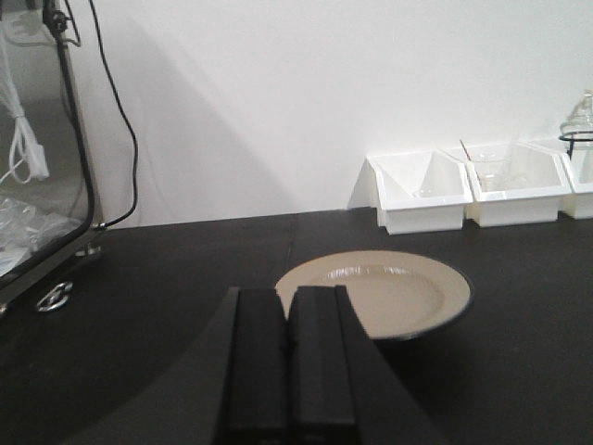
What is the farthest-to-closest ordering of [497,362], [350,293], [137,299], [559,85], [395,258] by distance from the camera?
1. [559,85]
2. [137,299]
3. [395,258]
4. [350,293]
5. [497,362]

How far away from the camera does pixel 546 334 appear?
0.481 m

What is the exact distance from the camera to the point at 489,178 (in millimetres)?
921

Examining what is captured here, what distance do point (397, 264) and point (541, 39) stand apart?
0.651 meters

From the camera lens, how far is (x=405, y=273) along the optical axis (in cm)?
56.9

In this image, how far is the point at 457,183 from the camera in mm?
818

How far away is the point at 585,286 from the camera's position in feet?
1.868

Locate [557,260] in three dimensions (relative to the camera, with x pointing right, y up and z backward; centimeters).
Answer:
(38.2, -8.0, -64.9)

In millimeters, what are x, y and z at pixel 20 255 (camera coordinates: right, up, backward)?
(-400, -78, -695)

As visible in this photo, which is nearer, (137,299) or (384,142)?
(137,299)

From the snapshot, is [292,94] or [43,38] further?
[292,94]

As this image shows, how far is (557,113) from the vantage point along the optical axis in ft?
3.151

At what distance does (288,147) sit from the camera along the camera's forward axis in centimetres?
101.6

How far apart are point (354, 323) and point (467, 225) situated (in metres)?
0.786

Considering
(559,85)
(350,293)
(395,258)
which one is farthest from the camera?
(559,85)

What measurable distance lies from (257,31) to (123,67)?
0.300 meters

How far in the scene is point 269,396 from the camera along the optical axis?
0.270ft

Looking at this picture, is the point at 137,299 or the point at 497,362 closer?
the point at 497,362

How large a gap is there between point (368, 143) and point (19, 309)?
0.720m

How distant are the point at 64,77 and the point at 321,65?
1.659ft

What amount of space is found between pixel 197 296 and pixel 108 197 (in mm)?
512

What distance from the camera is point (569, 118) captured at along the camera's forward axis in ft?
2.776

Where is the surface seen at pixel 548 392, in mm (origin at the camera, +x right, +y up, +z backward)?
(227, -163, -396)
